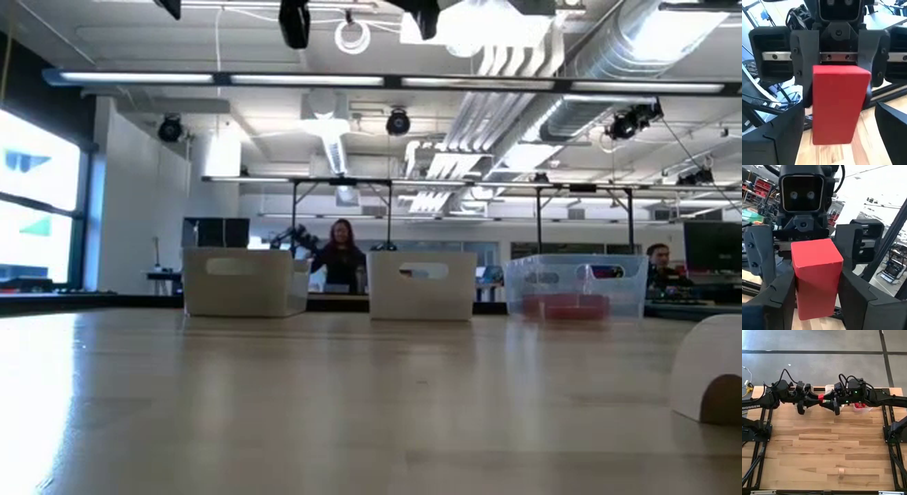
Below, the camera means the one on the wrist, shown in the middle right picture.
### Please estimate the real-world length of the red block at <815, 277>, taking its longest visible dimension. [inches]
around 2.4 in

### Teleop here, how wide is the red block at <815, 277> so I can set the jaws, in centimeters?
around 2.8 cm

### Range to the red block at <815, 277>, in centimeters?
around 9.5 cm

